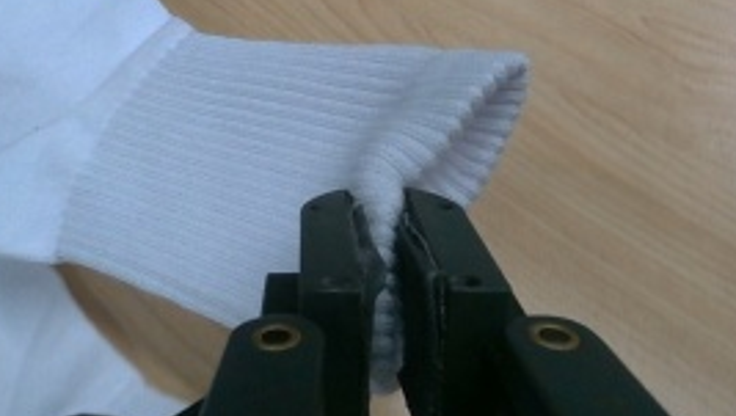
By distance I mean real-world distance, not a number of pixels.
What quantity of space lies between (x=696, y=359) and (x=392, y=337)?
11.1 cm

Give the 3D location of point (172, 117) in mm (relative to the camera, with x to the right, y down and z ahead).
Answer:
(-55, -25, 164)

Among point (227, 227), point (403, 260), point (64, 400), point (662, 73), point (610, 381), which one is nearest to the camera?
point (610, 381)

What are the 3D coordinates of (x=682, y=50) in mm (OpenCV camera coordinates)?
(109, -55, 217)

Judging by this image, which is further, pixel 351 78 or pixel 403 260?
pixel 351 78

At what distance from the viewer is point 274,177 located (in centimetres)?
13.8

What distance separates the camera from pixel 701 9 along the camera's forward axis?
22.7 centimetres

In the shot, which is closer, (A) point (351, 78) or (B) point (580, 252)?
(A) point (351, 78)

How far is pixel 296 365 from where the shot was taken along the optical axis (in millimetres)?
64

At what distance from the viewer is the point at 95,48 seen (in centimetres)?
18.5

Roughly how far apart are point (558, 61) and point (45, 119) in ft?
0.565

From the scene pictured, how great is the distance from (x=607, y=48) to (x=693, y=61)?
28 mm

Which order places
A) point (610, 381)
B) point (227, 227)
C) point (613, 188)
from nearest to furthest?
point (610, 381), point (227, 227), point (613, 188)

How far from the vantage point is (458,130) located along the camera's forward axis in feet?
0.419

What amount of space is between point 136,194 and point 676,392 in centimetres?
14.8

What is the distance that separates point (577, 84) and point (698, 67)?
42 mm

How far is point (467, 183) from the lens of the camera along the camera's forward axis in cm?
13.5

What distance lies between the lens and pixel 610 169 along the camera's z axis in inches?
7.60

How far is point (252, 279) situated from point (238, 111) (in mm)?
53

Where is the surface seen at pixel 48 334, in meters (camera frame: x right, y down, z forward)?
(-0.095, 0.038, 0.171)

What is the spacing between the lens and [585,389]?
0.206 feet

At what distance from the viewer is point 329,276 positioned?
0.077 meters

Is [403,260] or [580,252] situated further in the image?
[580,252]
